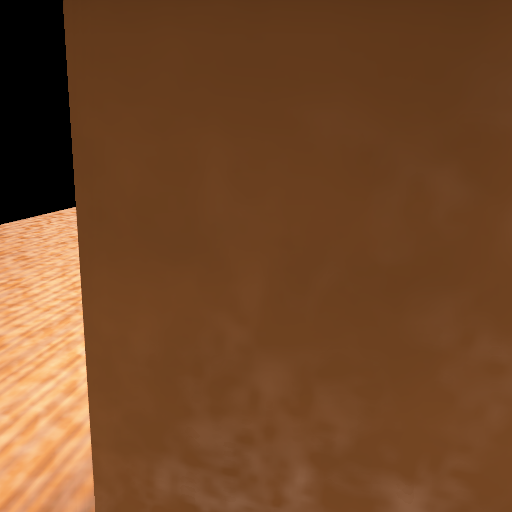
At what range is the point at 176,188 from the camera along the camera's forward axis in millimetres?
268

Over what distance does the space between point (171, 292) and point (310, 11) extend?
23.3cm

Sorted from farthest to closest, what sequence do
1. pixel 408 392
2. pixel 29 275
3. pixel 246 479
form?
pixel 29 275 → pixel 246 479 → pixel 408 392

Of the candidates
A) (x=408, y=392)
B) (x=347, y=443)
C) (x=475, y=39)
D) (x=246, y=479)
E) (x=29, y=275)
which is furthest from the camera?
(x=29, y=275)

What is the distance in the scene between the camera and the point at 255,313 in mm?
289

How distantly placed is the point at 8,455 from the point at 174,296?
77.3 centimetres

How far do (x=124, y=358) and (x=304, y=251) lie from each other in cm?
20.7

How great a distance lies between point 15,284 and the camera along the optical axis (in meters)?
1.504

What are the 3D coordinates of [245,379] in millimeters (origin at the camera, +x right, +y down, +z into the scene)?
(-10, 114, 311)

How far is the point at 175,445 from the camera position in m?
0.352

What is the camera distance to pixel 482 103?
0.705 ft

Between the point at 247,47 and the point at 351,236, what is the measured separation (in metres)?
0.151

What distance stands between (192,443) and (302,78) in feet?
1.145

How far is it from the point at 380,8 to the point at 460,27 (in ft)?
0.163

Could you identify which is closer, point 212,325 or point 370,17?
point 370,17

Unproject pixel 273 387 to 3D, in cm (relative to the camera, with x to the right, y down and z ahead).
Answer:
(1.6, 12.0, 30.8)

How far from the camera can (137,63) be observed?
0.803 ft

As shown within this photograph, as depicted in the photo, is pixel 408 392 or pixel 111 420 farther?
pixel 111 420

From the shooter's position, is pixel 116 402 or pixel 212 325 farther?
pixel 116 402

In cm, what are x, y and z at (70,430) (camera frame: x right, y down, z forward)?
(-45.5, 42.8, 82.5)

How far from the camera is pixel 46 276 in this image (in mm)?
1613

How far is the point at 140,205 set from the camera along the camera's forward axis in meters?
0.278

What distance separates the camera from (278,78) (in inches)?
9.11
